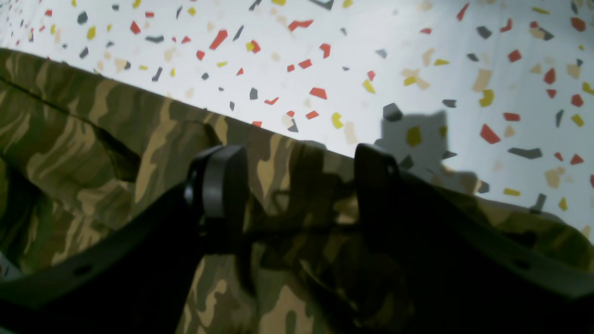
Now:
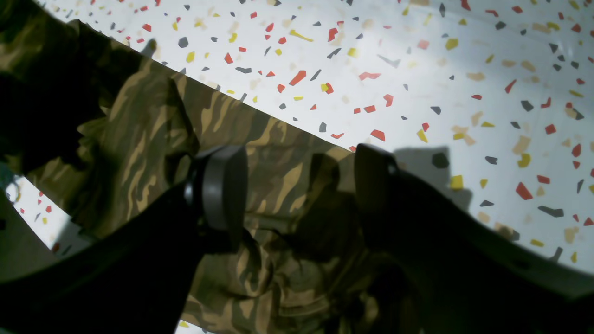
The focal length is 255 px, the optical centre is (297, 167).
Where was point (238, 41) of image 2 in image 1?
[143, 5]
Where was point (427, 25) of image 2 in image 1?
out of view
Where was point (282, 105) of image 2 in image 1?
[204, 75]
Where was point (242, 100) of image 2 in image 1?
[157, 76]
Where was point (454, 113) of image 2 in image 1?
[402, 55]
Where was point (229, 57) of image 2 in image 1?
[135, 26]
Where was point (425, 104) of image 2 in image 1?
[368, 48]
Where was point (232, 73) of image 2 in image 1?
[141, 45]
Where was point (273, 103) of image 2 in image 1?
[193, 74]
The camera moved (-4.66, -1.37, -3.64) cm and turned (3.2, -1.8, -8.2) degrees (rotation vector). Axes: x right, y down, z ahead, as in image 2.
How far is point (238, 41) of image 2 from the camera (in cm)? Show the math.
Match in image 1: (143, 5)
Lens distortion: small
With the camera's turn undone = (143, 5) rotated by (-3.2, 1.8, 8.2) degrees = (181, 8)
Disparity in x = 181 - 238 = -57 px
Pixels from centre = 181 - 297 = -116 px
Depth = (focal length * move right - pixels from centre * move ahead) / disparity = (255 * (-4.66) - (-116) * (-3.64)) / (-57) = (-1188.3 - 422.24) / (-57) = -1610.54 / (-57) = 28.3 cm
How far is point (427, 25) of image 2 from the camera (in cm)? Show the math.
Match in image 1: out of view, so can't triangulate
Depth: about 25.4 cm
